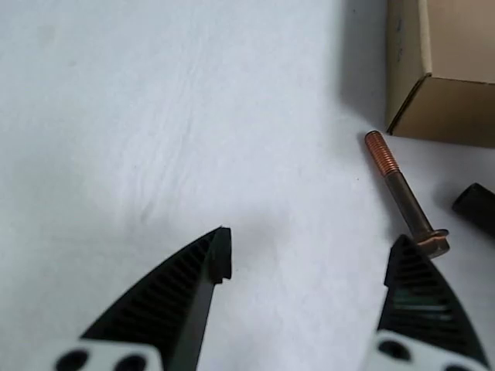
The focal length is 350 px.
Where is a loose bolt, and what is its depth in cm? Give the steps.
Position in the image: (404, 194)
Opposite edges: (364, 139), (442, 254)
Span in pixels = √((442 - 364)² + (254 - 139)²) = 139 px
Physical span ≈ 7.5 cm
Depth = focal length × physical span / span in pixels = 350 × 7.5 / 139 = 18.9 cm
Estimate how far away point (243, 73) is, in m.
0.24
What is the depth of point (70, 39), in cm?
25.5
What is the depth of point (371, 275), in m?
0.17
